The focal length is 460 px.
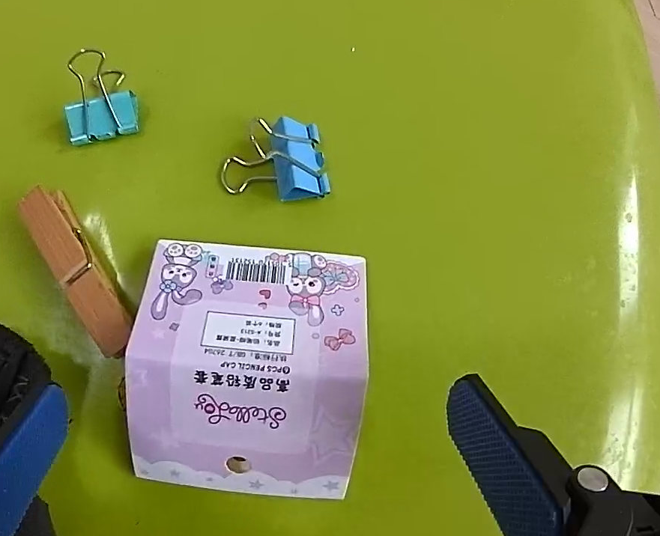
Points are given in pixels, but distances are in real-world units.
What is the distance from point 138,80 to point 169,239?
6.5cm

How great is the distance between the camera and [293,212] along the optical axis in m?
0.14

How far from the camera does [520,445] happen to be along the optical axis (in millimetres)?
84

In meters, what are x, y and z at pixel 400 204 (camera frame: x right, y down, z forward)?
(0.023, -0.021, 0.150)

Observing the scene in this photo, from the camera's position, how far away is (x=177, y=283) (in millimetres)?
125

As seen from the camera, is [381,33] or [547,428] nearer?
[547,428]

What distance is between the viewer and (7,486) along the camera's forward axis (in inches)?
2.61

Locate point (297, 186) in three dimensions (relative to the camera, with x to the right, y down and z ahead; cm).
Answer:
(-1.0, -2.5, 13.7)

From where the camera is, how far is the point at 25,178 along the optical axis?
0.14 m

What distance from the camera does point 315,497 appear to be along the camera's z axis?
0.12m

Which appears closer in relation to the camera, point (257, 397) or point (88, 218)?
point (257, 397)

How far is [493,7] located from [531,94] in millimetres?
47

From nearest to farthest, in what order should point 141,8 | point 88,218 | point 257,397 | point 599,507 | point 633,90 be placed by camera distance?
point 599,507 < point 257,397 < point 88,218 < point 141,8 < point 633,90

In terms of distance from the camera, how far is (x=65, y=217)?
12.9 cm

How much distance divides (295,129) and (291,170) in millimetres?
15

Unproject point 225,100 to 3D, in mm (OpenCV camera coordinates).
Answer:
(-35, -59, 152)

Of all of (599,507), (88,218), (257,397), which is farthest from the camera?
(88,218)

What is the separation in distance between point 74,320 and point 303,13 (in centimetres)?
14.3

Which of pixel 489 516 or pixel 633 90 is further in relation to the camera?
pixel 633 90

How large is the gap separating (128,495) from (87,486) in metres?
0.01

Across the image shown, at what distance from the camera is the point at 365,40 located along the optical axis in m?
0.16

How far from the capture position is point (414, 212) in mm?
150

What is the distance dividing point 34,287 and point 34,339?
18 mm
